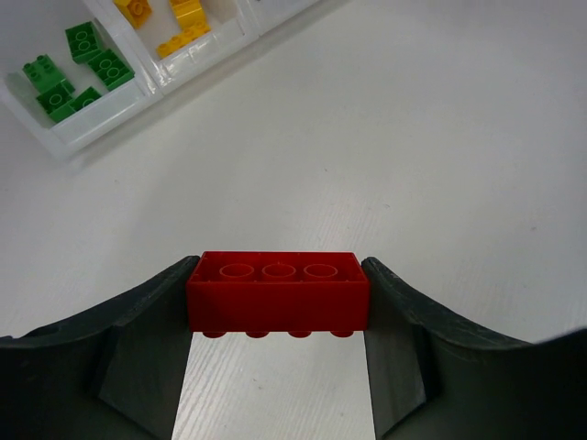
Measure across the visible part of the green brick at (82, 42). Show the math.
True size: about 3.7 cm
Opposite edges: (69, 48), (99, 37)
Size in pixels = sqrt((99 - 69)^2 + (48 - 37)^2) = 32 px
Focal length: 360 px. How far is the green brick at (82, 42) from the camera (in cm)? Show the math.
Depth = focal length * true size / size in pixels = 360 * 3.7 / 32 = 41.6 cm
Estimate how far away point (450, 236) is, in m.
0.322
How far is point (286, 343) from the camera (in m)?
0.300
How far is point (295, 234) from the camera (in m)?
0.331
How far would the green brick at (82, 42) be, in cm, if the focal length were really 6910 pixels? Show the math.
Depth = focal length * true size / size in pixels = 6910 * 3.7 / 32 = 799.0 cm
